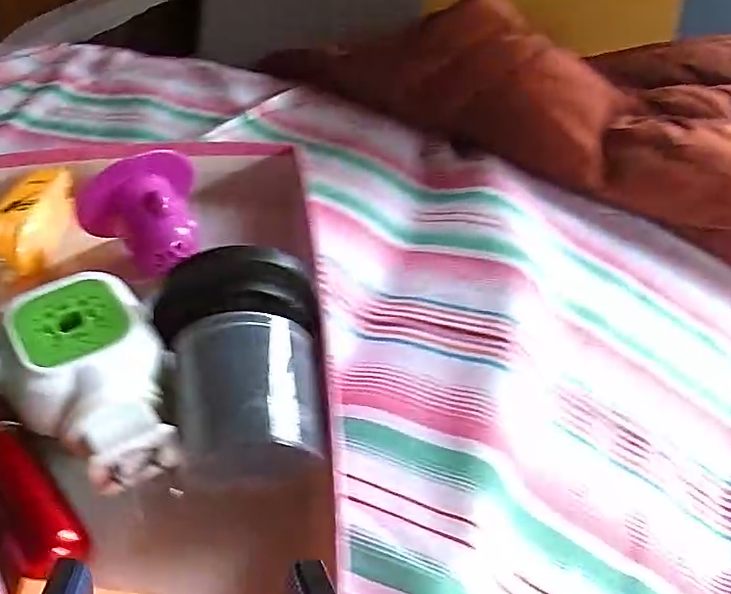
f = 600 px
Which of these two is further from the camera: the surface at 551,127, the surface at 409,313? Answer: The surface at 551,127
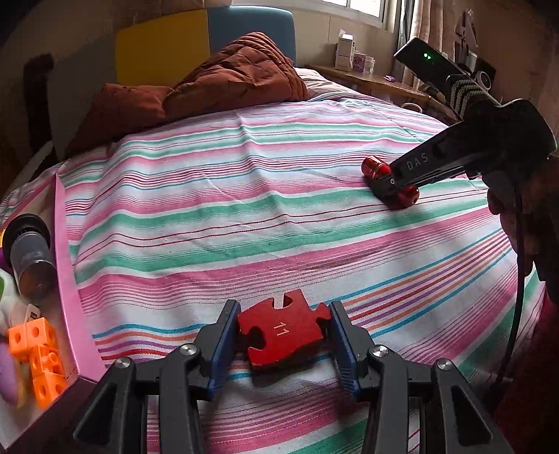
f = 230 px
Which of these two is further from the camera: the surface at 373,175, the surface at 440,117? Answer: The surface at 440,117
